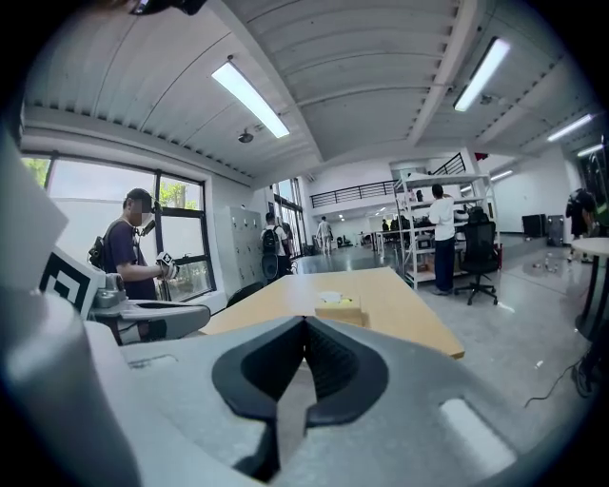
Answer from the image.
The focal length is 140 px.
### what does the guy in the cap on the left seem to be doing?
He seems to be handling or operating a white and black device in his hands near the window.

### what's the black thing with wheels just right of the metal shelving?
It's a black office chair on casters.

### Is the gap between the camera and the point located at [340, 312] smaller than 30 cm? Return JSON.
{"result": false}

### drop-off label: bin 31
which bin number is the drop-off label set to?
The drop-off is set to bin 31.

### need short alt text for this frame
Fisheye view past a gripper's dark jaws toward a wooden table in a bright, open workspace with several people.

